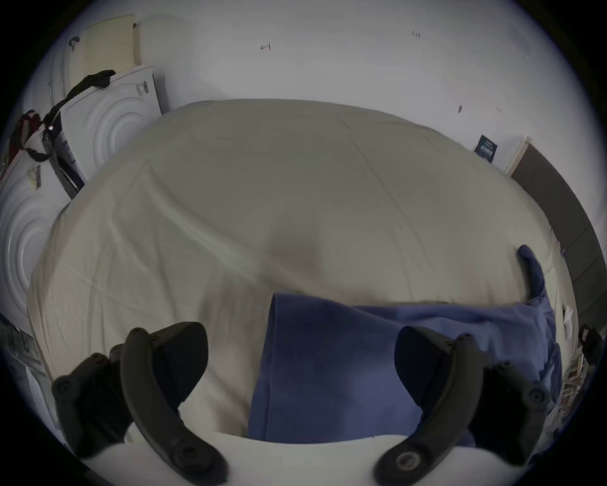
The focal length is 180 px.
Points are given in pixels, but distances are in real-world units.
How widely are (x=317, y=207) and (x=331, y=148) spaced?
0.520 ft

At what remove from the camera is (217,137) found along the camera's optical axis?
0.30 m

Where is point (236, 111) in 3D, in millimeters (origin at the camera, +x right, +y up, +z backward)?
(-209, 410, -434)

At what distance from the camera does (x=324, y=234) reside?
0.17 meters

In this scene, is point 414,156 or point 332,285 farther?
point 414,156

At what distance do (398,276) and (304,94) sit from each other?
34.56 inches

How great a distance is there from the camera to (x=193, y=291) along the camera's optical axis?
0.12m

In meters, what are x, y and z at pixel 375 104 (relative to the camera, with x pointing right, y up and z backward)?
(0.331, 0.648, -0.626)

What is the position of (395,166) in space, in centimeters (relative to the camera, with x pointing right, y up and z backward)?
(15.5, 13.2, -26.2)

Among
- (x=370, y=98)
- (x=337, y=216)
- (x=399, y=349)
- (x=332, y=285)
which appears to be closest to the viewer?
(x=399, y=349)

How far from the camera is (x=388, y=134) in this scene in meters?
0.38

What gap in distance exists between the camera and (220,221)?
0.17 metres

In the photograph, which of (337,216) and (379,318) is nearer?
(379,318)

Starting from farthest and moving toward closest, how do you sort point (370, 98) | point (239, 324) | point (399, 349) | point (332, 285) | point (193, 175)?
1. point (370, 98)
2. point (193, 175)
3. point (332, 285)
4. point (239, 324)
5. point (399, 349)

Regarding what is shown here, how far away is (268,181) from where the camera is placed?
0.682 feet

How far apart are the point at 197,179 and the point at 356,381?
0.922ft

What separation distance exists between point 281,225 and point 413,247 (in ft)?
0.45

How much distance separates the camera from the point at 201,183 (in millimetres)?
203

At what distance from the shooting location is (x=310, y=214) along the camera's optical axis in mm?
179

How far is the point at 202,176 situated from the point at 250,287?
0.18 m

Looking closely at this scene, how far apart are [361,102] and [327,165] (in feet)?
2.32

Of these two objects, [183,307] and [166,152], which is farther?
[166,152]

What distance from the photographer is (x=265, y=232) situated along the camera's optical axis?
0.16 metres
